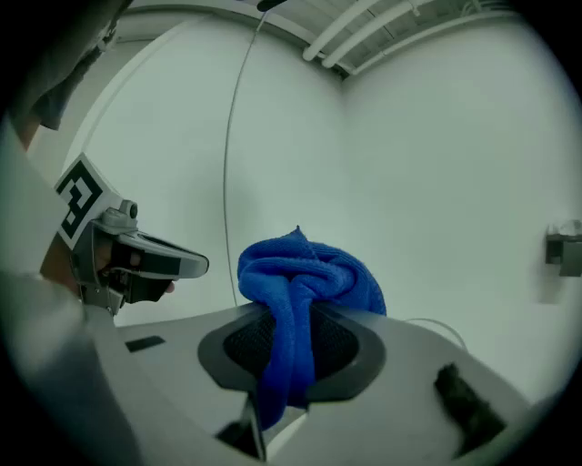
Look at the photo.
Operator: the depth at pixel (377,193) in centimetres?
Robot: 67.8 cm
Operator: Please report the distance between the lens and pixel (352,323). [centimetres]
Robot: 6.2 cm
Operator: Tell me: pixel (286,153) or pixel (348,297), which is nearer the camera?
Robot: pixel (348,297)
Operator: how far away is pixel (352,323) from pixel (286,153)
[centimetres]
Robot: 68.4 cm
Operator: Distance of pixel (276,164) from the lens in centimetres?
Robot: 57.3 cm
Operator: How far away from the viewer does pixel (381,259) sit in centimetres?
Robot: 63.9 cm
